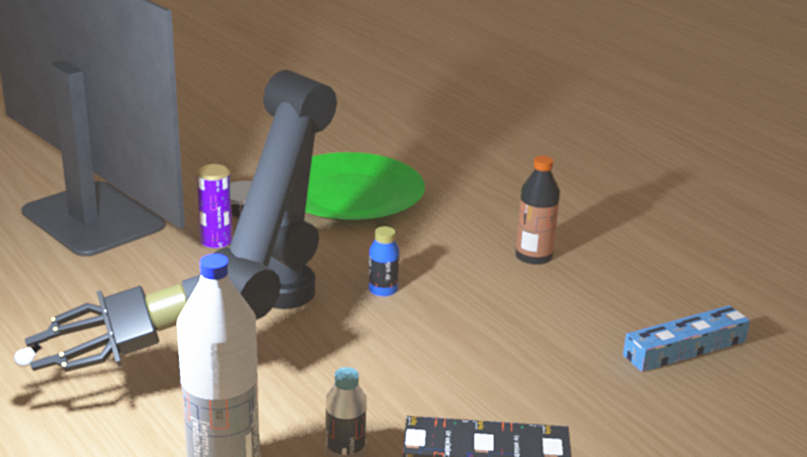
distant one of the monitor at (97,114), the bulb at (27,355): the monitor
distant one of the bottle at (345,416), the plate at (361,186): the plate
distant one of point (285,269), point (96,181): point (96,181)
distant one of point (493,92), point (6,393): point (493,92)
